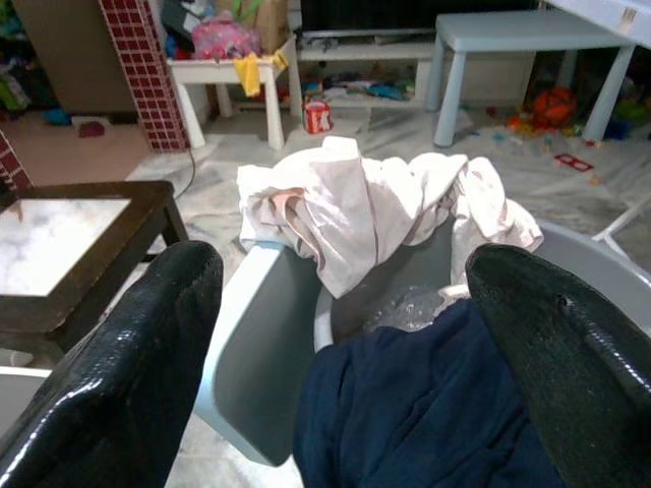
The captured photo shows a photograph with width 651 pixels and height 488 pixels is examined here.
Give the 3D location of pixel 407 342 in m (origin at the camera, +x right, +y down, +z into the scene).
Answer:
(0.059, 0.073, 0.307)

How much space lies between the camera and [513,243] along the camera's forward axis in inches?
17.46

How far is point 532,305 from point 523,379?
0.02 metres

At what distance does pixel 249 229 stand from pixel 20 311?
469 millimetres

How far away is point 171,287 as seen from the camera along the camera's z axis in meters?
0.07

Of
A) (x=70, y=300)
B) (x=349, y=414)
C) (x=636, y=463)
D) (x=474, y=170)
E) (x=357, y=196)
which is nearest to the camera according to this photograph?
(x=636, y=463)

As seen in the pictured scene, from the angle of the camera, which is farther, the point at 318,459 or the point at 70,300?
the point at 70,300

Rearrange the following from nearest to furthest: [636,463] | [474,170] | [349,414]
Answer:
[636,463]
[349,414]
[474,170]

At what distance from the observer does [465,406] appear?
0.874 ft

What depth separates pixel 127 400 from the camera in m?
0.06

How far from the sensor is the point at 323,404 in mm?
294

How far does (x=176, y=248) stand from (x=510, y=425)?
251 millimetres

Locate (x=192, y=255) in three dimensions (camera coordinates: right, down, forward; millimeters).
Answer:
(-29, 3, 88)

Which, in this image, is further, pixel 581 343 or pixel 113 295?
pixel 113 295

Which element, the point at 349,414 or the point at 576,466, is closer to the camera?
the point at 576,466

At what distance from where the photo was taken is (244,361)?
31.7 centimetres

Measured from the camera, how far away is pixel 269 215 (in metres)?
0.35

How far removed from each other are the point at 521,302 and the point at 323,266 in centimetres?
30.2

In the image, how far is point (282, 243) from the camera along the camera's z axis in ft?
1.19

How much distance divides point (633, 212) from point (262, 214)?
3.473ft

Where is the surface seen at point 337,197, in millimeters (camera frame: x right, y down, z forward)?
(8, -41, 368)

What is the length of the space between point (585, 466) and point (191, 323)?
0.07 m

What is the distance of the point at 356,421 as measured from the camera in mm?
274
